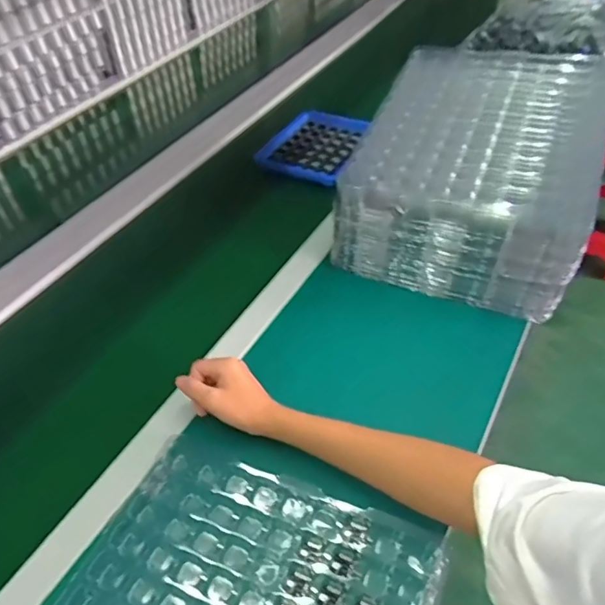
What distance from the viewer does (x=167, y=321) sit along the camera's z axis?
2.511 feet

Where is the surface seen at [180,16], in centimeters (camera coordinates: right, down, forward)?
(-31.2, -71.4, 138.3)

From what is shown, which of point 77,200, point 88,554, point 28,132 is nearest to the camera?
point 88,554

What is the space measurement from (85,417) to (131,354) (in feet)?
0.376

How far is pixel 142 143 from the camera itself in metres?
1.379

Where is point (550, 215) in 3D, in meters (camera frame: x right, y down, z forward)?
(0.284, -0.096, 0.612)

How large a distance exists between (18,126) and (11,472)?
732 millimetres

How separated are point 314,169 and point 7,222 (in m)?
0.685

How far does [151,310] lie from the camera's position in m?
0.757

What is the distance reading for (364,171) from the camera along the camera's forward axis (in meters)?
0.681

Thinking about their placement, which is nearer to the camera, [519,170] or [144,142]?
[519,170]

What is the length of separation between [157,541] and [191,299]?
38.8 centimetres

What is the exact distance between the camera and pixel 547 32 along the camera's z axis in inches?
44.04

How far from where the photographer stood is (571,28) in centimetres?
110.3

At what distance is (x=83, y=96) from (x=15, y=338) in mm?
736

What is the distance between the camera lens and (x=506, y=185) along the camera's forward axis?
2.119 feet

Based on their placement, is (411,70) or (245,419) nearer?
(245,419)

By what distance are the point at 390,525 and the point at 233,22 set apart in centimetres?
154.3

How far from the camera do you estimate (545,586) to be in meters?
0.322

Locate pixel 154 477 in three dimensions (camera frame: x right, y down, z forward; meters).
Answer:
(-0.153, 0.183, 0.506)

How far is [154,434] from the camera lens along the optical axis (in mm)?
546

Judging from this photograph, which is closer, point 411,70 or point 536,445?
point 411,70

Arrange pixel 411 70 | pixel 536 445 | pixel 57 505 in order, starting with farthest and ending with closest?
pixel 536 445 > pixel 411 70 > pixel 57 505
